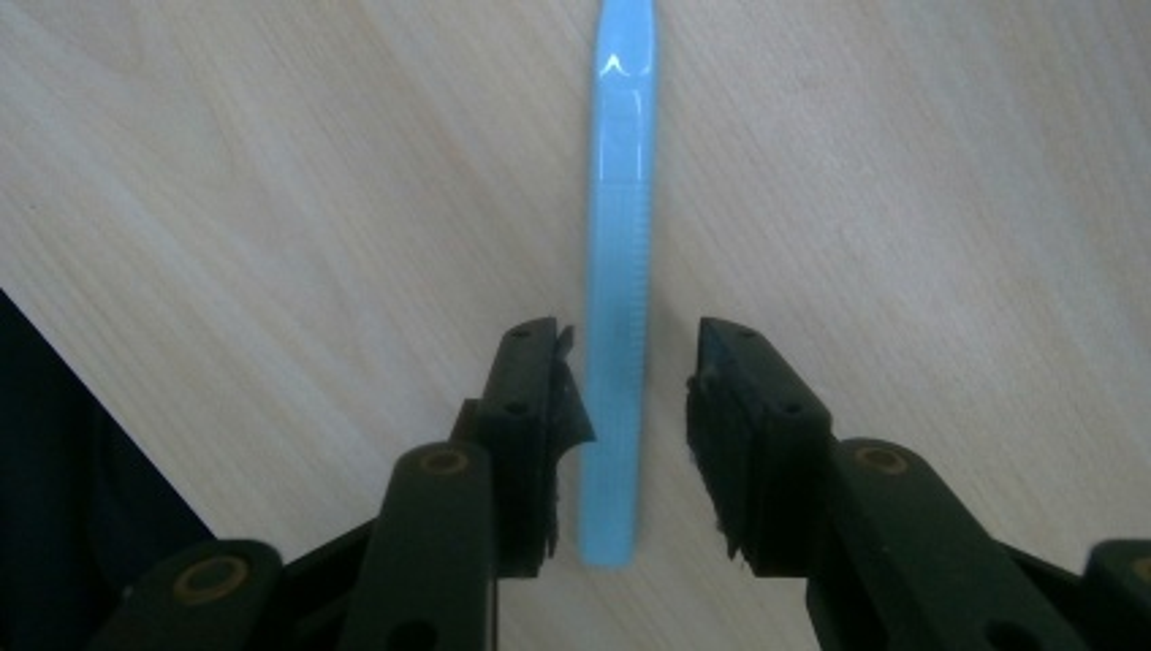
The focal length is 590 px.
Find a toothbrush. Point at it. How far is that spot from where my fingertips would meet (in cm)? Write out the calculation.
Where the fingertips would meet: at (621, 359), depth ≈ 11.2 cm
Toothbrush: at (625, 39), depth ≈ 11.4 cm
Forward = object depth - fingertip depth = 11.4 - 11.2 = 0.2 cm
Right of the fingertips ≈ 0.1 cm
Down from the fingertips ≈ -6.2 cm
Straight-line distance = √(forward² + right² + down²) = √(0.2² + 0.1² + (-6.2)²) = 6.2 cm
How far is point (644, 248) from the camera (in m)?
0.123
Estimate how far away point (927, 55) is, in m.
0.116
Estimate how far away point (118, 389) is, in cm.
14.6
